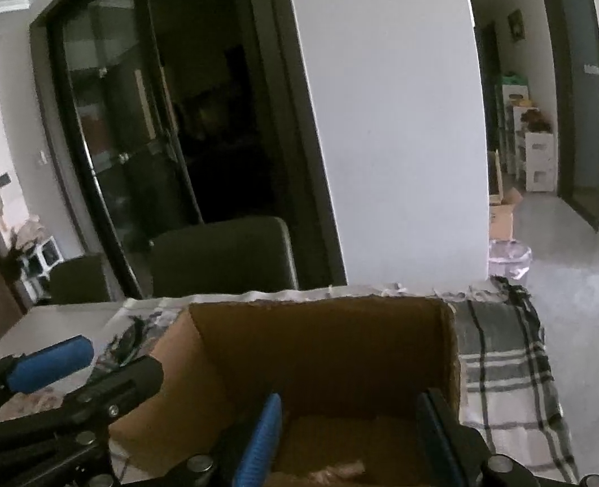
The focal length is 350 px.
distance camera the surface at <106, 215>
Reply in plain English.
The distance from the camera to the surface at <106, 215> is 1.82 m.
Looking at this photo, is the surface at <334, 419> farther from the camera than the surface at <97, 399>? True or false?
True
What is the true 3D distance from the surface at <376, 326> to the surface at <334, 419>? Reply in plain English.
The distance from the surface at <376, 326> to the surface at <334, 419> is 0.13 m.
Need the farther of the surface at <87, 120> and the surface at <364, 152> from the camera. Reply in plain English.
Between the surface at <87, 120> and the surface at <364, 152>, the one lying at greater depth is the surface at <87, 120>.
